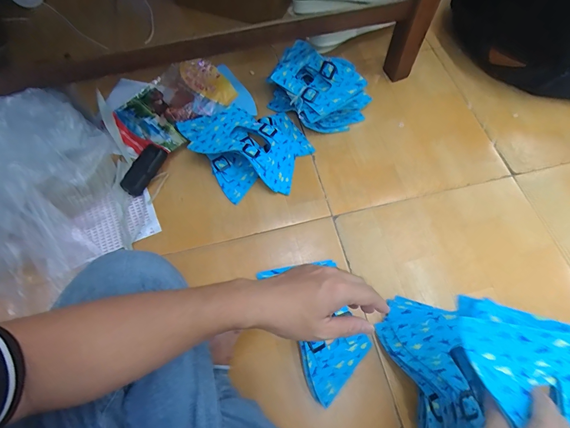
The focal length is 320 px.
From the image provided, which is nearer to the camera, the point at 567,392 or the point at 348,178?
the point at 567,392

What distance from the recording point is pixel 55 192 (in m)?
0.576

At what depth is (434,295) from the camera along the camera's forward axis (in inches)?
22.02

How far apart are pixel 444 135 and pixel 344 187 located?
10.72 inches

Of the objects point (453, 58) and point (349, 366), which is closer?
point (349, 366)

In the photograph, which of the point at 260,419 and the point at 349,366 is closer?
the point at 260,419

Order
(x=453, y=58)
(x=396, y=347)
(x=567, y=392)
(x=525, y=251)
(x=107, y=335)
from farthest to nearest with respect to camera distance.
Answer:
1. (x=453, y=58)
2. (x=525, y=251)
3. (x=396, y=347)
4. (x=567, y=392)
5. (x=107, y=335)

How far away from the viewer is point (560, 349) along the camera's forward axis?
12.85 inches

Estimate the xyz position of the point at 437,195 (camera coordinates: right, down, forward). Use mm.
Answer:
(314, -37, 652)

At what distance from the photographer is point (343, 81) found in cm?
64.6

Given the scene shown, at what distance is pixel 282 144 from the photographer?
0.666 meters

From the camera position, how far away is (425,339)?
474 mm

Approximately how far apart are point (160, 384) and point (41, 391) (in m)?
0.115

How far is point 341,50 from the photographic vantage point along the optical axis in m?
0.819

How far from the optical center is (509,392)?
311 mm

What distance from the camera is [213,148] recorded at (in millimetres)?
632

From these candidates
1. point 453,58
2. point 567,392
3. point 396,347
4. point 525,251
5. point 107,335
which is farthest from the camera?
point 453,58

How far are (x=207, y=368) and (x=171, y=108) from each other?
0.539 meters

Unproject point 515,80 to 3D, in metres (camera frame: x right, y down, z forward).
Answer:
(0.546, -0.315, 0.748)

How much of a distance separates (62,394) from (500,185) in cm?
77.5

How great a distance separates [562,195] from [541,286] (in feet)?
0.690

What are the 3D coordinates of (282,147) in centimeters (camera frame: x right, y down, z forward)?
(-0.6, -14.0, 66.5)

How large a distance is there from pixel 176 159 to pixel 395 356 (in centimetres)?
55.2
